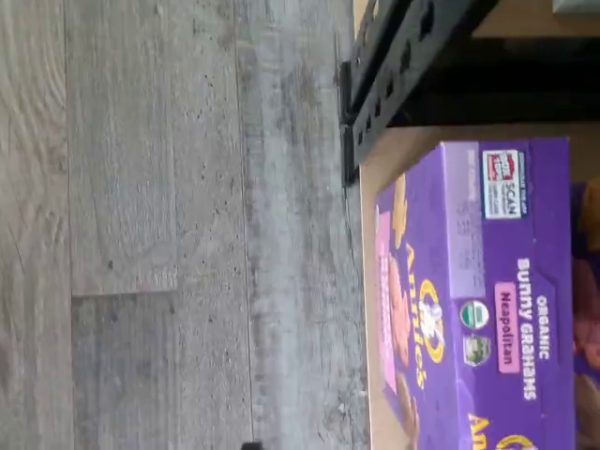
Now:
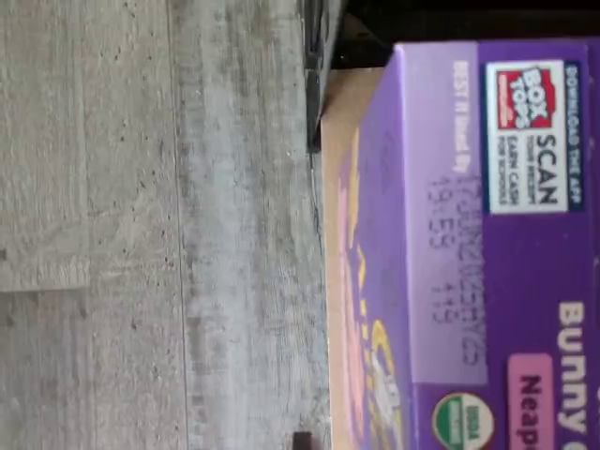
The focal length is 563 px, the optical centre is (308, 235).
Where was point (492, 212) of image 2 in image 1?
[486, 218]
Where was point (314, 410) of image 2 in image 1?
[349, 385]
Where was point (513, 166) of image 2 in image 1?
[495, 197]
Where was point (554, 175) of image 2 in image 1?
[514, 201]
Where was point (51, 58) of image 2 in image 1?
[148, 116]
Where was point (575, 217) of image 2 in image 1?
[524, 220]
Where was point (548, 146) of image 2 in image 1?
[511, 188]
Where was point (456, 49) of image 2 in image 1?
[468, 145]
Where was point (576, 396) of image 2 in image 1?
[526, 302]
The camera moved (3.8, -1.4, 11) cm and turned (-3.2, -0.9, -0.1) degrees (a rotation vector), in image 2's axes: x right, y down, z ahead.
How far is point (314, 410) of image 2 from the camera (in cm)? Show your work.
In image 1: (349, 385)
Lens distortion: small
Without the rotation = (349, 385) rotated by (3.2, 0.9, 0.1) degrees = (357, 352)
Disparity in y = 352 - 410 = -58 px
Pixels from centre = 352 - 235 = 117 px
Depth = (focal length * move down - pixels from centre * move ahead) / disparity = (563 * (-1.4) - 117 * 11) / (-58) = (-788.2 - 1287) / (-58) = -2075.2 / (-58) = 35.8 cm
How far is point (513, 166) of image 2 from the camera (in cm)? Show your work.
In image 1: (495, 197)
Lens distortion: small
Without the rotation = (495, 197) rotated by (3.2, 0.9, 0.1) degrees = (506, 165)
Disparity in x = 506 - 513 = -7 px, too small to triangulate
Depth: about 9.3 cm
